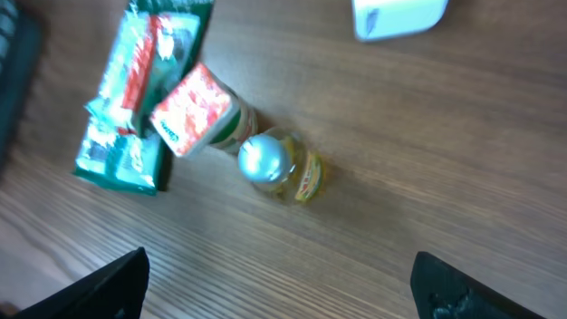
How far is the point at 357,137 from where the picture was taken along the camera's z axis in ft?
1.087

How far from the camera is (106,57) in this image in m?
0.443

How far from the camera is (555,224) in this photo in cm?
27.5

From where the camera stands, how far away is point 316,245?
0.327 m

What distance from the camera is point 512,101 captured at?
0.297m

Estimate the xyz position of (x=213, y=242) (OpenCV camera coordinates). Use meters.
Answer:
(-0.086, 0.101, 0.359)

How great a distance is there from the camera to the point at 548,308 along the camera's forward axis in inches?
10.57

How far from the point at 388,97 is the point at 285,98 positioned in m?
0.118

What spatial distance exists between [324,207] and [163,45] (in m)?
0.296

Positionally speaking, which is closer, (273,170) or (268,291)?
(273,170)

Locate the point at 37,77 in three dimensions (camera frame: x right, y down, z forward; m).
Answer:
(-0.406, -0.135, 0.474)

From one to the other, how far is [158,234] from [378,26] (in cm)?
36.4

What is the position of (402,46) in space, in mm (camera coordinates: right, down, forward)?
(135, -128, 332)

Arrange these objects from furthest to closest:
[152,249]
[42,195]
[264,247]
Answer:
[42,195]
[152,249]
[264,247]

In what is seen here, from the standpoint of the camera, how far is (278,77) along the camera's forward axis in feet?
1.201

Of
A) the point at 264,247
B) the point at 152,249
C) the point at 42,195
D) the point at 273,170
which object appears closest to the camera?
the point at 273,170

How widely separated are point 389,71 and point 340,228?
185 millimetres

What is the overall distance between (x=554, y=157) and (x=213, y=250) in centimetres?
37.1

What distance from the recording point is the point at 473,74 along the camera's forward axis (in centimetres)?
30.9

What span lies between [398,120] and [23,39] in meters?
0.579

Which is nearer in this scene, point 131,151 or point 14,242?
point 131,151

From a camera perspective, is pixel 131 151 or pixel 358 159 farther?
pixel 131 151

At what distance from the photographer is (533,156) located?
286 mm
